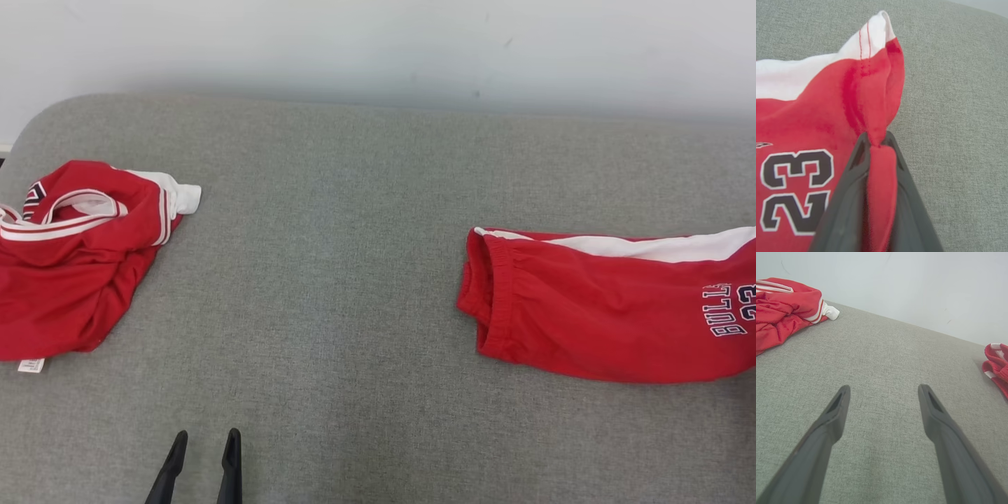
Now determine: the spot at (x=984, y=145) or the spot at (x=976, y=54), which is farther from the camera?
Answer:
the spot at (x=976, y=54)
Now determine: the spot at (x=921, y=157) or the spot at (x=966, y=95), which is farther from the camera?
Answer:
the spot at (x=966, y=95)
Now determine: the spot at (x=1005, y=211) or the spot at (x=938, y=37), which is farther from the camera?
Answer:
the spot at (x=938, y=37)
